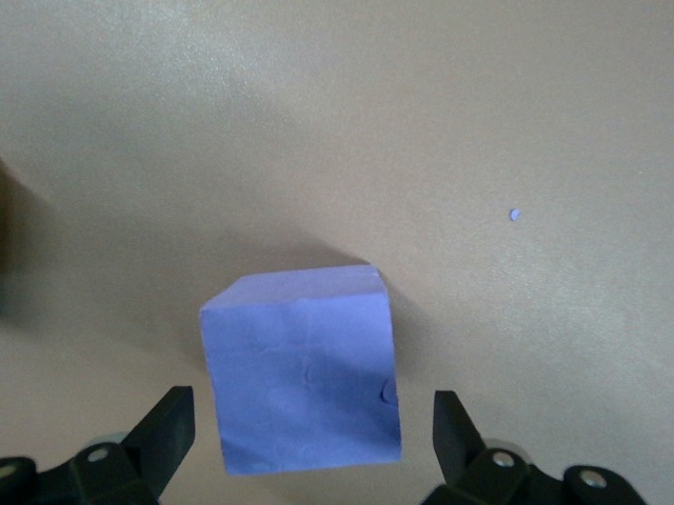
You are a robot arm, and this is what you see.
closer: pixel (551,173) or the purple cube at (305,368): The purple cube at (305,368).
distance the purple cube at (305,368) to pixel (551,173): 134 mm.
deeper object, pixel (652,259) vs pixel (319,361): Pixel (652,259).
